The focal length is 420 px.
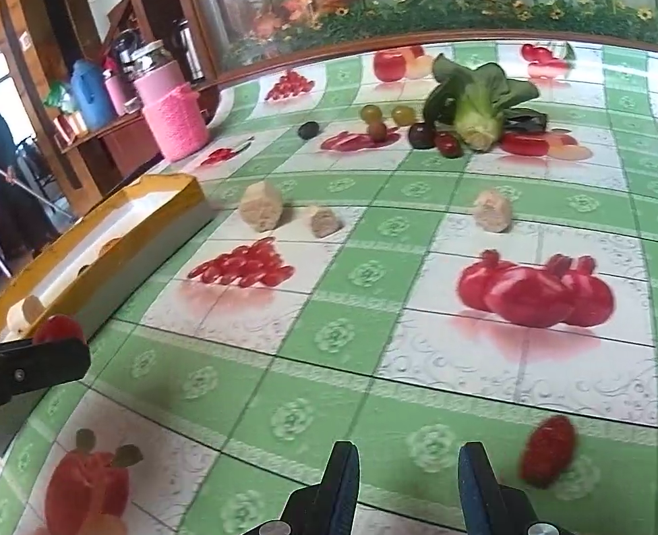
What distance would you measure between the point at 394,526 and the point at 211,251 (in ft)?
0.833

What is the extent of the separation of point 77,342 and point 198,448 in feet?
0.259

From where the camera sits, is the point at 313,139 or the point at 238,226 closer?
the point at 238,226

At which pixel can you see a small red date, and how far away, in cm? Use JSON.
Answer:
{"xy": [548, 451], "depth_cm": 12.5}

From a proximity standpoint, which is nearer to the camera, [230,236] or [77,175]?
[230,236]

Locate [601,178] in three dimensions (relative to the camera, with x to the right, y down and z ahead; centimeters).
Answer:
(21.0, -8.1, 27.4)

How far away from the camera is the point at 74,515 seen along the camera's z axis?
0.561 feet

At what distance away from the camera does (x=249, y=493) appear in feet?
0.521

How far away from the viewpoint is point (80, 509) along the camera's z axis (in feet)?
0.567

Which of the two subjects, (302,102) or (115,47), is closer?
(302,102)

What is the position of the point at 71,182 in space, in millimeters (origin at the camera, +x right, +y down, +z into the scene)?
(-1548, -572, 2103)

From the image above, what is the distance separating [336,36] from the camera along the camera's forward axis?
1.231m

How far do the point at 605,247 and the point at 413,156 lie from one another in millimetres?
195

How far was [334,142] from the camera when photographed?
1.451ft

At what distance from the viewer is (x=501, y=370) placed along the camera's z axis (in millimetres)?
171

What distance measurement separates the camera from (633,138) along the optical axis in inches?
12.63

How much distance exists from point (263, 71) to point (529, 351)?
1.414m

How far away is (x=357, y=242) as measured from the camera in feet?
0.908
